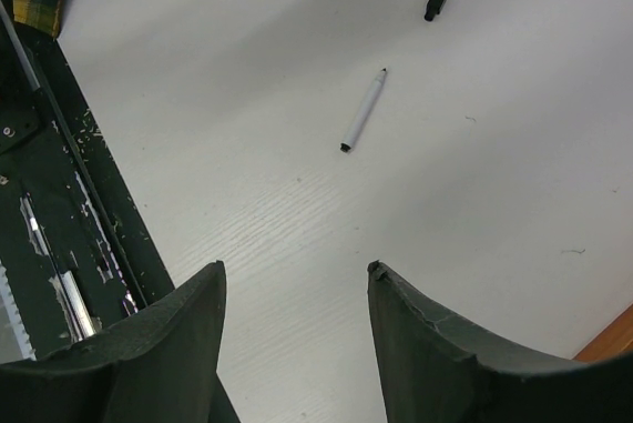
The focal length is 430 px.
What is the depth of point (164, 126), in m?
0.437
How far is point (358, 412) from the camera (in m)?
0.350
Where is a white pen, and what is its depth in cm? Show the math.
Position in the image: (357, 128)
Edge pixels: (344, 151), (386, 69)
Size in the image = √((386 − 344)² + (151 − 69)²) = 92 px
Real size ≈ 8.6 cm
Depth = focal length × real size / size in the image = 430 × 8.6 / 92 = 40.2 cm
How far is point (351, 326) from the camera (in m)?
0.363
